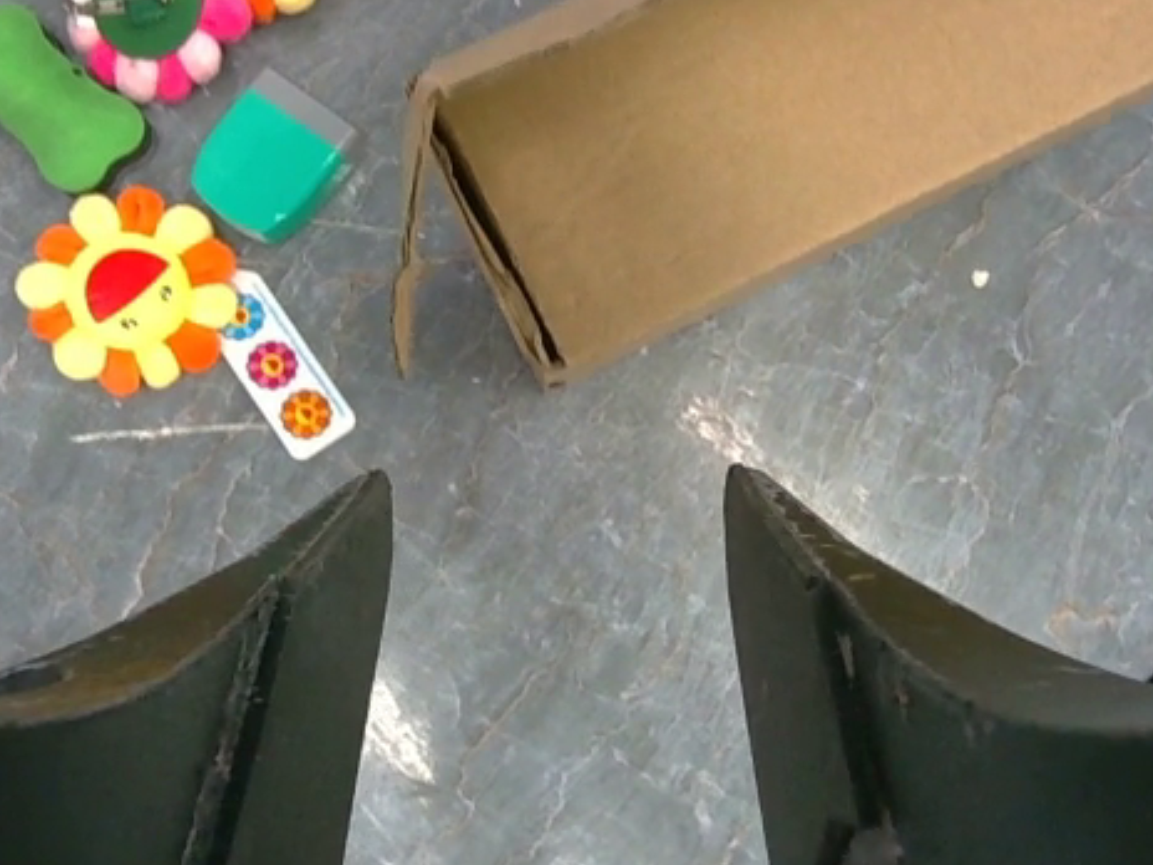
**Question:** Treated as a south-up map, would the green highlighter at (269,162) lie to the north of the flower sticker strip at (269,356)?
**Answer:** no

**Question:** For someone facing the lens head-on, which arm, right or left, could reach the flower sticker strip at (269,356) without crossing their body?
**Answer:** right

**Question:** From the middle of the image, which direction, right or left, should a sideways sweep go so that it meets the green highlighter at (269,162) on its way to the border?
**Answer:** left

**Question:** In top-left-origin pixel coordinates, is the y of the green highlighter at (269,162) minus the y of the flower sticker strip at (269,356) negative or positive?
**Answer:** negative

